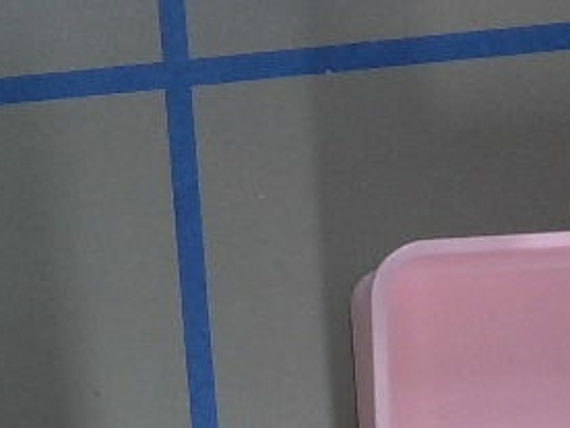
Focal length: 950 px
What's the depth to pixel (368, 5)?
About 36.5cm
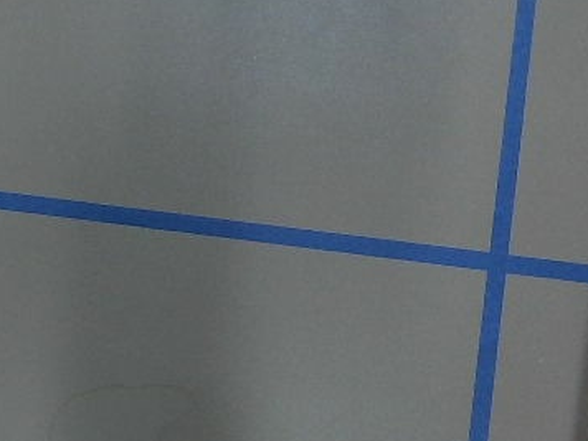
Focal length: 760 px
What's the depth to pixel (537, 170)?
About 42.2cm
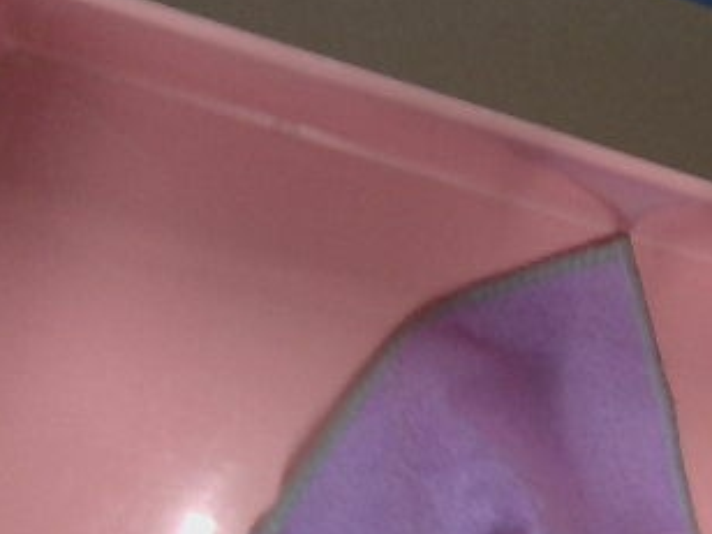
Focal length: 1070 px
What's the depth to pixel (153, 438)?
About 34.0cm
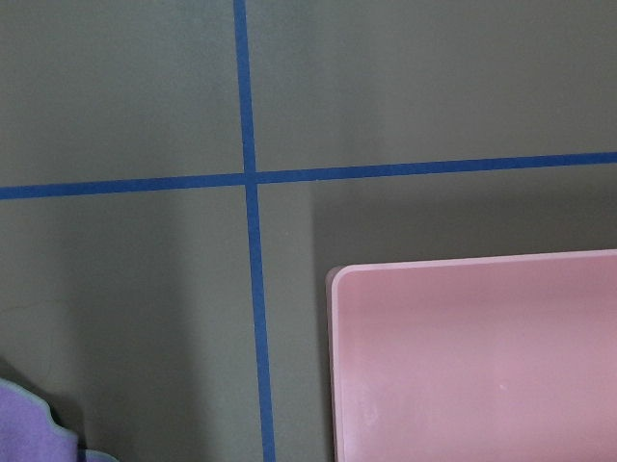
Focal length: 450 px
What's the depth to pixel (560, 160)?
About 39.8cm
